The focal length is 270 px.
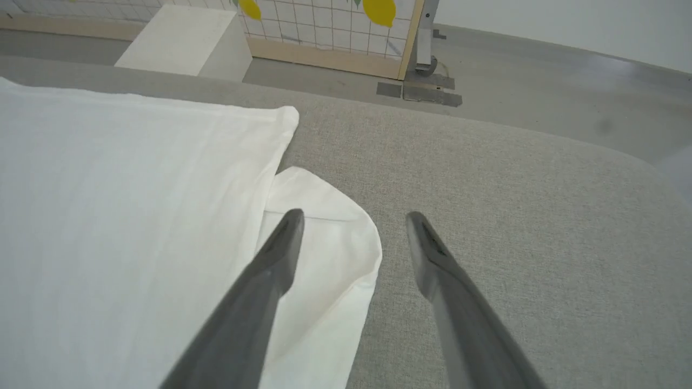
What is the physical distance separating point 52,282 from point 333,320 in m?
0.22

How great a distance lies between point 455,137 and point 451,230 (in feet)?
0.35

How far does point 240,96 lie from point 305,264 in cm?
20.7

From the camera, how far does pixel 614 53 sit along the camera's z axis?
778 mm

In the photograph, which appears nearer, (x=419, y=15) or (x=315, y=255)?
(x=315, y=255)

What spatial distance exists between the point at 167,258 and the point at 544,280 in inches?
11.83

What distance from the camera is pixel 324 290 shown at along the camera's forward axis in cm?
19.8

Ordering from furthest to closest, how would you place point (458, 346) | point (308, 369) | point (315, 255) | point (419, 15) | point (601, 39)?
point (601, 39), point (419, 15), point (315, 255), point (308, 369), point (458, 346)

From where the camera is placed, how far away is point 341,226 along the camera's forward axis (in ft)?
0.73

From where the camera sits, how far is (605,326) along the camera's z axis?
20.3cm

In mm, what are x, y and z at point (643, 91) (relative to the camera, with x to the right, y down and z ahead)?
(997, -343, 840)

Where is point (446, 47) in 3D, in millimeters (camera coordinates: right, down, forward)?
(337, -488, 885)

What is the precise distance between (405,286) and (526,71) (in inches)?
38.18

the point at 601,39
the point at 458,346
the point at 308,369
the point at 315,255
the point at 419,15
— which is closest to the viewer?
the point at 458,346

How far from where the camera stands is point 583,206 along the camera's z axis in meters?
0.25

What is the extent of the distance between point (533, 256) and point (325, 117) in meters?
0.23

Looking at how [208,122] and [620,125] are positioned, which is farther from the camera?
[620,125]

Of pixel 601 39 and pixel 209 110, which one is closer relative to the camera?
pixel 209 110

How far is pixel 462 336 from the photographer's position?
0.207 feet

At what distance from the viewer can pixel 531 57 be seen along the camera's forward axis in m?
0.85

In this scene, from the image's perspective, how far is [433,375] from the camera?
0.18 meters

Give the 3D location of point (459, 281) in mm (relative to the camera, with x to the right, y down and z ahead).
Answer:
(32, 25, 75)

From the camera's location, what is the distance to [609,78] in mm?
856
